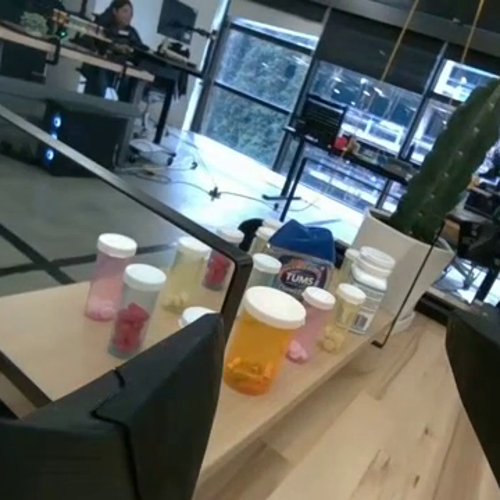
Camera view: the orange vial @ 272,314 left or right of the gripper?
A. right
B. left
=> B.
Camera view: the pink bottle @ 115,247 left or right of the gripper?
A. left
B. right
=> A.
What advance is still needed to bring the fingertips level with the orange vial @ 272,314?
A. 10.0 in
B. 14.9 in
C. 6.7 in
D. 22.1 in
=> C.
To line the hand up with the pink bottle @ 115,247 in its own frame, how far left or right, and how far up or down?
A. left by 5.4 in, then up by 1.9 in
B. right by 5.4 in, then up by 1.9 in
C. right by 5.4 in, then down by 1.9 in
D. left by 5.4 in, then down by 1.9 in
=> D.
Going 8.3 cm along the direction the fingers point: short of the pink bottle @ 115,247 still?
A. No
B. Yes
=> B.
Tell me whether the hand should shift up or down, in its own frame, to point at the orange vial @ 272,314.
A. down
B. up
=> A.
